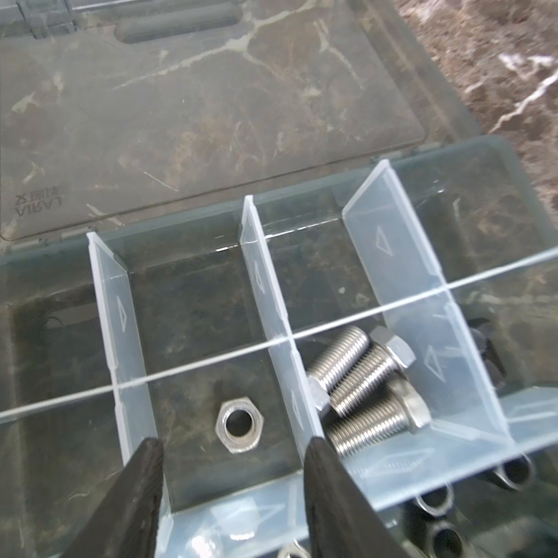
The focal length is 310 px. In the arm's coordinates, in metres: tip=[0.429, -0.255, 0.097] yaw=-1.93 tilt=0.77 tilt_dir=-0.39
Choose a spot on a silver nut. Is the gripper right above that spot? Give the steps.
Silver nut: pixel (241, 421)
Going straight down, the gripper lands at: (226, 429)
Error right in the image ≈ 0.007 m
Error up in the image ≈ 0.003 m
Image right, in the arm's axes = (cos(yaw), sin(yaw)) = (cos(-1.93), sin(-1.93)) = (-0.352, -0.936)
Image up, in the arm's axes = (-sin(yaw), cos(yaw)) = (0.936, -0.352)
Move = error right × image right + error up × image up = 0.007 × (-0.352, -0.936) + 0.003 × (0.936, -0.352) = (0.000, -0.008) m
Target = tip + move = (0.429, -0.255) + (0.000, -0.008) = (0.429, -0.263) m
Distance to move = √(0.000² + (-0.008)²) = 0.008 m
Lined up (within 0.02 m)? 0.008 < 0.02, so yes
